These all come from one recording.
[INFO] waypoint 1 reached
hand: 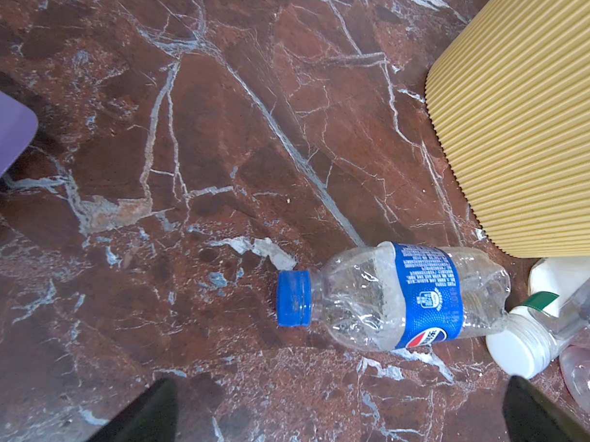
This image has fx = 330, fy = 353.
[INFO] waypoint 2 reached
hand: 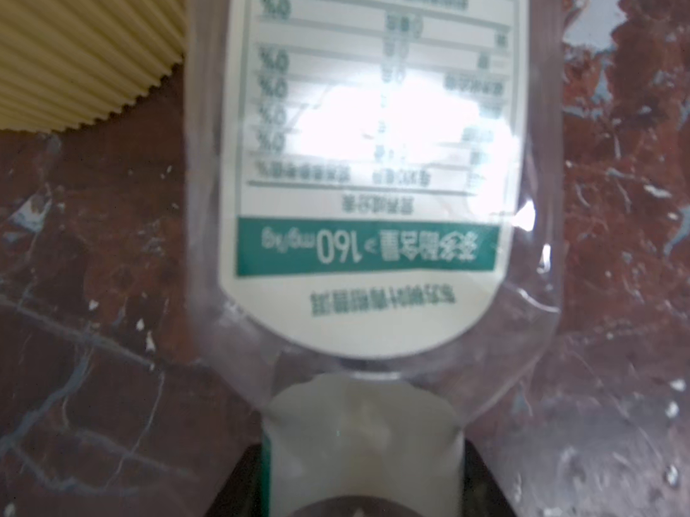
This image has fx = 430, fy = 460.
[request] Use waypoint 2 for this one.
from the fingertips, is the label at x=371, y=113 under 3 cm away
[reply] no
